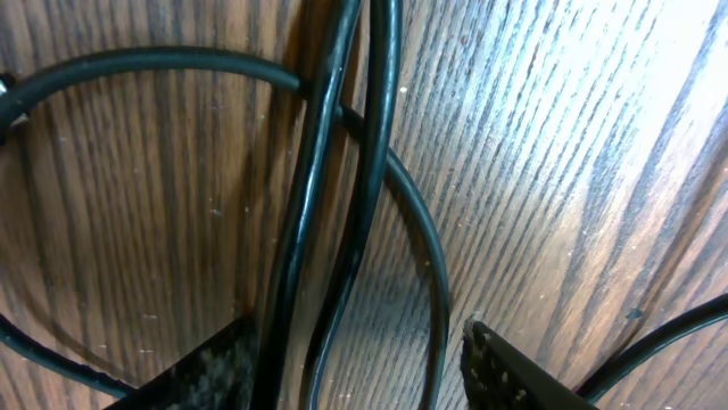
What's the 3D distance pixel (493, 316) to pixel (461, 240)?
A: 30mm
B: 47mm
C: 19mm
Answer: A
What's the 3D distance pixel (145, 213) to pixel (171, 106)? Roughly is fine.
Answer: 24mm.
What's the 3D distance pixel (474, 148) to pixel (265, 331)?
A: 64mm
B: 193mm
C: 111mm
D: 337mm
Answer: A
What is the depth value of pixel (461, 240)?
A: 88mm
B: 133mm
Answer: A
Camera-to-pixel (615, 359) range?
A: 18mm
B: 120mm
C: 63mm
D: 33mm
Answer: B
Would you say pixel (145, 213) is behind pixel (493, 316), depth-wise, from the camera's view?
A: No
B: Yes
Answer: A
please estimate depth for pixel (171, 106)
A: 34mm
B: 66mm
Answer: B
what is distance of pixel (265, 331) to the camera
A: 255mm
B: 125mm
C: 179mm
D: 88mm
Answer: D
